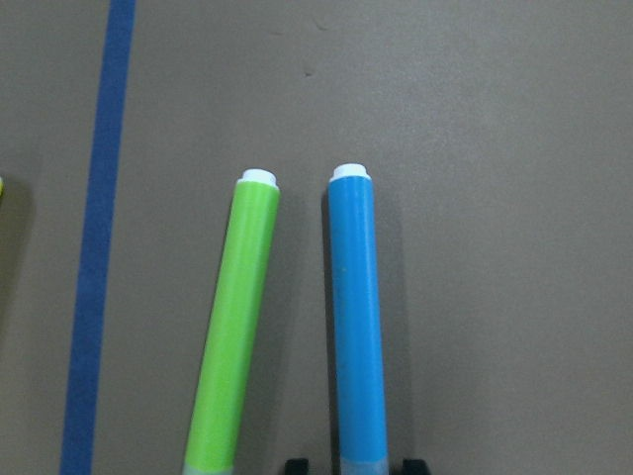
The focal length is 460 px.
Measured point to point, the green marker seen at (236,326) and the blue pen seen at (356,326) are 3.8 centimeters apart.
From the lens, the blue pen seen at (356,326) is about 14.3 centimeters away.
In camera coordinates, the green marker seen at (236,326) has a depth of 14.4 centimeters.
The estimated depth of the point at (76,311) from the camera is 15.6 centimeters.
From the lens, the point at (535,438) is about 15.4 centimeters away.
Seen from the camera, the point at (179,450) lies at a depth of 15.0 centimeters.
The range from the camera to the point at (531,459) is 15.3 centimeters.
